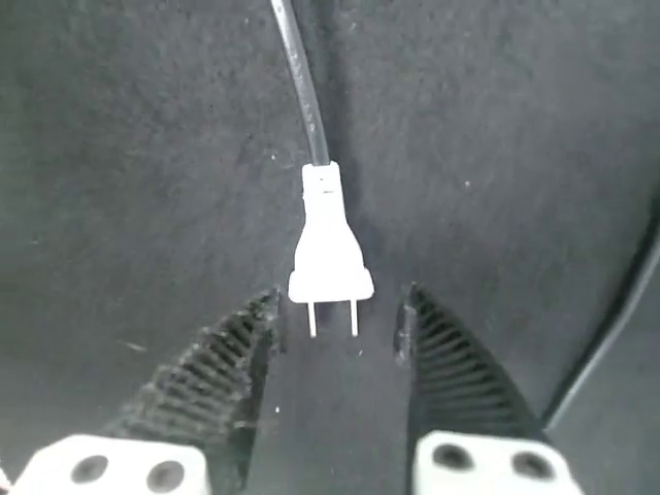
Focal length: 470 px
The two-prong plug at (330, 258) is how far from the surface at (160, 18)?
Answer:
0.076 meters.
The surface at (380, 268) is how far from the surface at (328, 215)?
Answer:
0.025 meters.
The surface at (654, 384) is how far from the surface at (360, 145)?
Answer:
0.122 meters.
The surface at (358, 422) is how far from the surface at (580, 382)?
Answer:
0.073 meters.
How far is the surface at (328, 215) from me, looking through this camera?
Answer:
0.129 meters.
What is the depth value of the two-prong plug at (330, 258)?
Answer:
0.131 meters.
